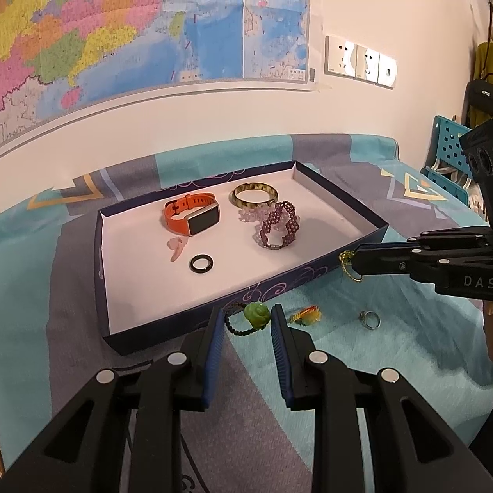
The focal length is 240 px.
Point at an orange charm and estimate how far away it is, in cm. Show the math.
Position in the image: (307, 314)
Endpoints: (294, 323), (320, 310)
Size in the image = sqrt((320 - 294)^2 + (323 - 310)^2) = 29 px
Physical size: about 2.3 cm
Depth = focal length * physical size / size in the image = 240 * 2.3 / 29 = 19.0 cm
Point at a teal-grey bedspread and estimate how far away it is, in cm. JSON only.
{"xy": [427, 364], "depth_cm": 14.7}
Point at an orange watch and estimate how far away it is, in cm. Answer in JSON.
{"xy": [192, 215], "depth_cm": 24.9}
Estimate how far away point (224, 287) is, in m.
0.213
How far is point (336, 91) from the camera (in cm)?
39.8
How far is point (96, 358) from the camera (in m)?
0.154
